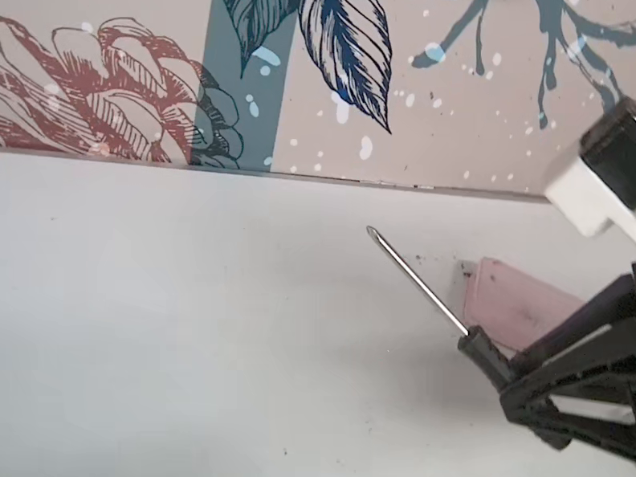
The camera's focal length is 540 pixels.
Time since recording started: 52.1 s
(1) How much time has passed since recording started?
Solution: 52.1 s
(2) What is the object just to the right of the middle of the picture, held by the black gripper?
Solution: It is a small screwdriver with a black handle.
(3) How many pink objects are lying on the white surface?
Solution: There is one pink object on the white surface.
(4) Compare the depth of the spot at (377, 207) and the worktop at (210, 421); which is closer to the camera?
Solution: the worktop at (210, 421)
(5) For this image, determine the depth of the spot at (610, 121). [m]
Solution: approx. 0.192 metres
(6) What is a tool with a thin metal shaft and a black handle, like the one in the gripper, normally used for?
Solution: Turning screws
